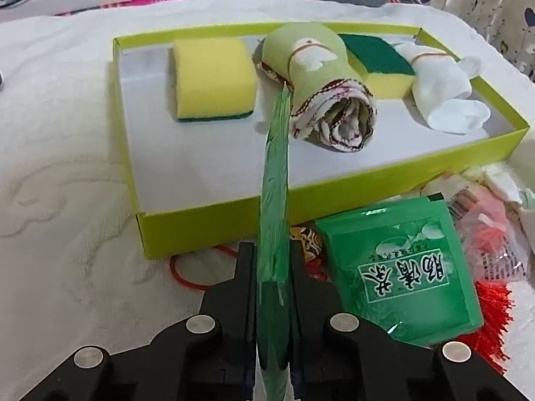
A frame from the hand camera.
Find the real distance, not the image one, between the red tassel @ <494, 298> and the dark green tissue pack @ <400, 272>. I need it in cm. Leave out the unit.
6.9
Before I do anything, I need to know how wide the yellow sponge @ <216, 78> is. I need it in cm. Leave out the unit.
4.8
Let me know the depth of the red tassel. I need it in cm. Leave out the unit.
15.7
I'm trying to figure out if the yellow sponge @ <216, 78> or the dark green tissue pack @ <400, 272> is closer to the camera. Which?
dark green tissue pack
